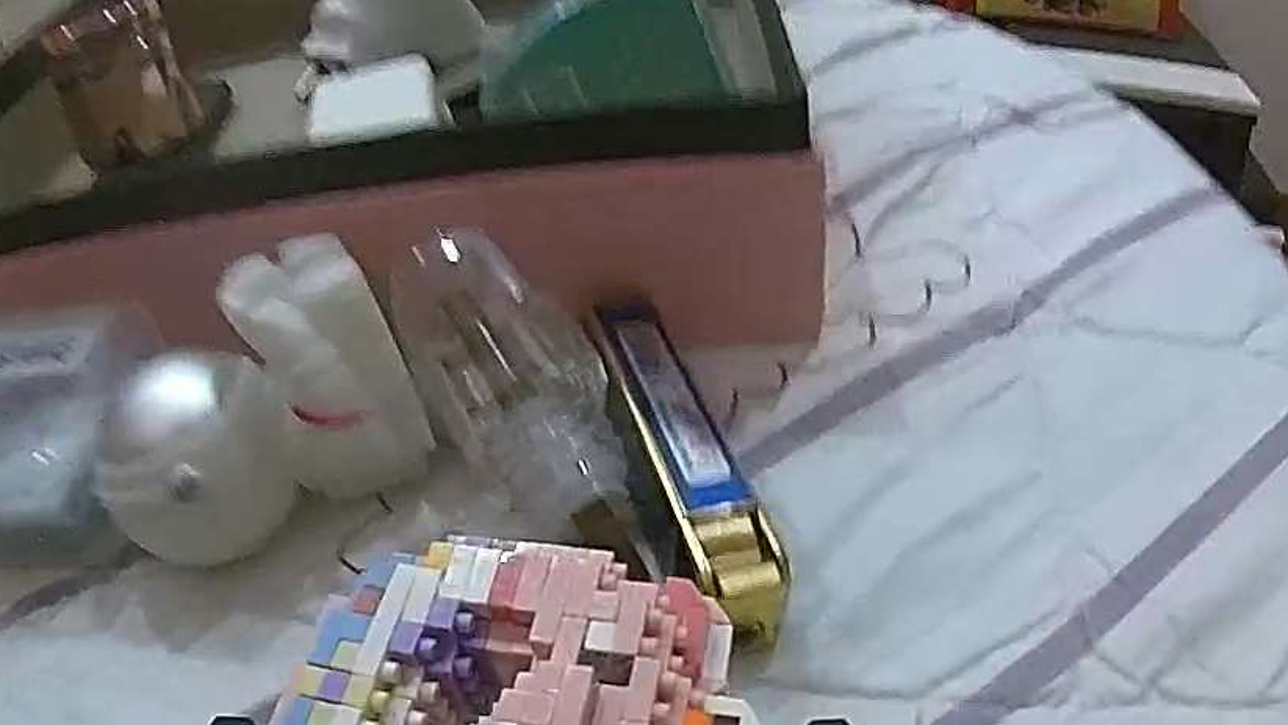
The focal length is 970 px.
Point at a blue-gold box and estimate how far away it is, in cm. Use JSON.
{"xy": [681, 442], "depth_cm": 17.1}
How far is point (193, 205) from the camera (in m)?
0.199
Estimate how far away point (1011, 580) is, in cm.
15.6
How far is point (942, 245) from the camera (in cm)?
22.2
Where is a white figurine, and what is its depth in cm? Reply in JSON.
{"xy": [324, 348], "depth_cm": 16.8}
